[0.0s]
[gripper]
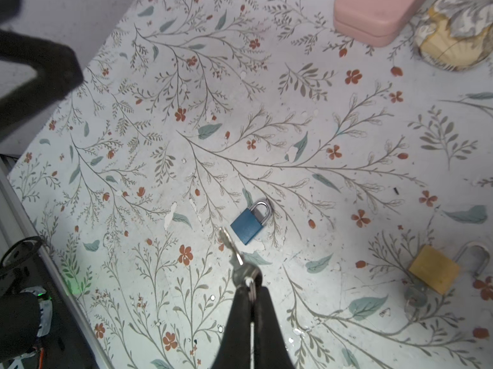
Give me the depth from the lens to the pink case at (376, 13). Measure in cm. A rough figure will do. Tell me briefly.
Roughly 19cm.

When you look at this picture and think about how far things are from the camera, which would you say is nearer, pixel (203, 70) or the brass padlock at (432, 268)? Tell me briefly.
The brass padlock at (432, 268) is closer to the camera.

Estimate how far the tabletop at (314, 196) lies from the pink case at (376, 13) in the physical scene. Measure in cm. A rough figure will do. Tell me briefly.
Around 17cm, point to point.

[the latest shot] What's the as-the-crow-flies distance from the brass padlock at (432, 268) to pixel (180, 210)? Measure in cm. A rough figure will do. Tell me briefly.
I get 24cm.

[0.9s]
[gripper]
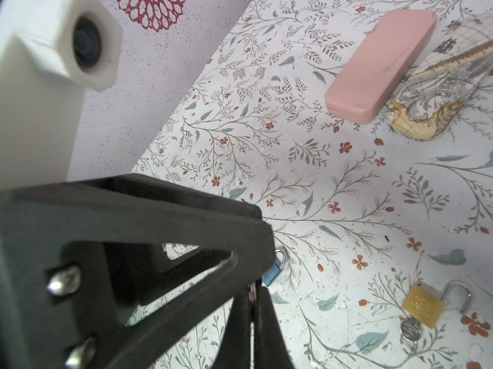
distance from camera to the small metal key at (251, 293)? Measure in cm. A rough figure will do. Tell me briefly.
Approximately 9cm.

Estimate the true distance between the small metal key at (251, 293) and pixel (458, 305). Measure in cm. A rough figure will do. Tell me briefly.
About 22cm, straight-line.

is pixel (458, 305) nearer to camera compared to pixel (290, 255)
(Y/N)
Y

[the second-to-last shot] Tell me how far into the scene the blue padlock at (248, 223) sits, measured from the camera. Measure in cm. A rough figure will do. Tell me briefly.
21cm, roughly.

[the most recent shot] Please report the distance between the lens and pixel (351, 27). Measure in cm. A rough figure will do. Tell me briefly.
Estimated at 35cm.

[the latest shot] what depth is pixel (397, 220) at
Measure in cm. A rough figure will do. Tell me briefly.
It's 23cm away.

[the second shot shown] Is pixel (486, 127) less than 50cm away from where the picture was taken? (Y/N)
Y

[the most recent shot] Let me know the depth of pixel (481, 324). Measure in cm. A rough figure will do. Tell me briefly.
18cm, roughly.

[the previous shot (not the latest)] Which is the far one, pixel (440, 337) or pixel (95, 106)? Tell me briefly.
My answer is pixel (95, 106).

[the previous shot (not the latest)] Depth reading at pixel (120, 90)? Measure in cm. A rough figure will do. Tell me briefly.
The camera is 33cm from pixel (120, 90).

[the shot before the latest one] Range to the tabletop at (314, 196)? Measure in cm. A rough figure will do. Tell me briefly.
Close to 21cm.

